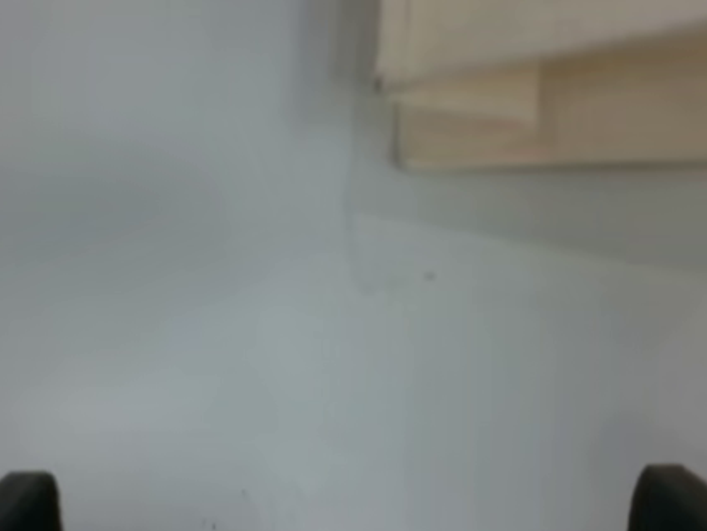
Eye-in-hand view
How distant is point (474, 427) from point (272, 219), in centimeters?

Best guess: 11.1 cm.

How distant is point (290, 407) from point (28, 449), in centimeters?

Best guess: 9.2 cm.

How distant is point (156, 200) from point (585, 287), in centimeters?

Best guess: 16.7 cm.

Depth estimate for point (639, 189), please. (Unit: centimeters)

Approximately 39.7 cm.

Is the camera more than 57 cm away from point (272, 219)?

No

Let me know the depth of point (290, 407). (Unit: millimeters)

Roughly 356 mm from the viewpoint.

